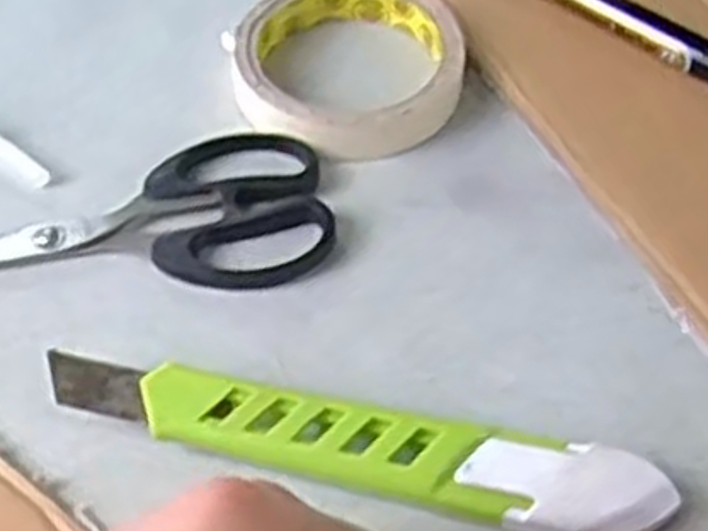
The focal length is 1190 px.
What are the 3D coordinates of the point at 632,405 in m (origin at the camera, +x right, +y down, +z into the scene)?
(0.087, 0.044, 0.384)

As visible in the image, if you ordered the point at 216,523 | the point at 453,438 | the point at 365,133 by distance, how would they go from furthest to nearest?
the point at 365,133, the point at 453,438, the point at 216,523

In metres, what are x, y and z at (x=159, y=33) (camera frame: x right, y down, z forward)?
(-0.083, -0.099, 0.499)

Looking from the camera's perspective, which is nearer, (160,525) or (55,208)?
(160,525)

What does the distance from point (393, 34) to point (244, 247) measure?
136mm

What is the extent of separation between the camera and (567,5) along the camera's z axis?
49.7 centimetres

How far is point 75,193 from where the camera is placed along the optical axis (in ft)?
1.440

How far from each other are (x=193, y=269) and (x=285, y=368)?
0.165 ft

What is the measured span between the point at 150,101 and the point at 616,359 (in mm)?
207

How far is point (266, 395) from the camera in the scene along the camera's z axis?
0.368 m

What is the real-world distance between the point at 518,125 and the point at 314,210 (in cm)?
9.4

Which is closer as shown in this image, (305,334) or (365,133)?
(305,334)

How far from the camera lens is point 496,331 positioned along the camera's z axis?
1.335 feet

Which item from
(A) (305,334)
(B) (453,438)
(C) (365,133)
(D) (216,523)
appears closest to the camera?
(D) (216,523)

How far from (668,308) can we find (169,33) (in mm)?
234

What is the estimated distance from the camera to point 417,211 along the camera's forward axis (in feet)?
1.437

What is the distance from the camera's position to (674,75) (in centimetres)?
47.5

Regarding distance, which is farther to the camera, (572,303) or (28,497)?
(572,303)

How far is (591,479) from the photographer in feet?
1.147

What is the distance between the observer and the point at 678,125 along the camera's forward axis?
45.9 centimetres

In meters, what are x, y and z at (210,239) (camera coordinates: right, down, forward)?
(-0.051, -0.009, 0.419)

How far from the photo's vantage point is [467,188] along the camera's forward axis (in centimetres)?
44.7

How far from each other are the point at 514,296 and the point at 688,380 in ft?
0.205
